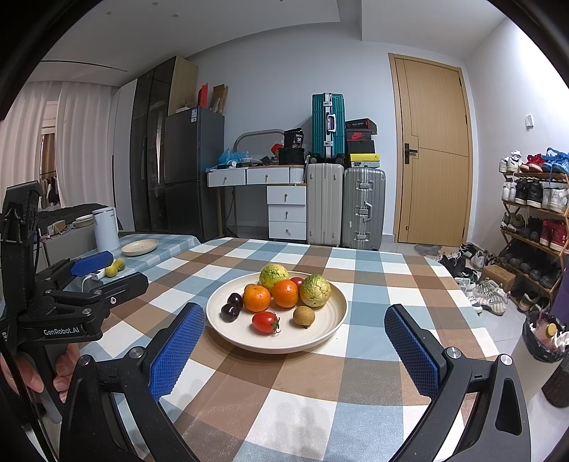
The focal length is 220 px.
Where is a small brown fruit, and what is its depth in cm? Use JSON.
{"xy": [304, 316], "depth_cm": 27.7}
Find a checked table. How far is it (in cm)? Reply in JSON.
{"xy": [355, 284], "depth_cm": 40.6}
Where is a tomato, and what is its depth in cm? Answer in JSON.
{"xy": [265, 321], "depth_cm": 25.9}
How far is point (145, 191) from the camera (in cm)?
236.0
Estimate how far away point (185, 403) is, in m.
0.152
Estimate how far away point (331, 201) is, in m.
2.200
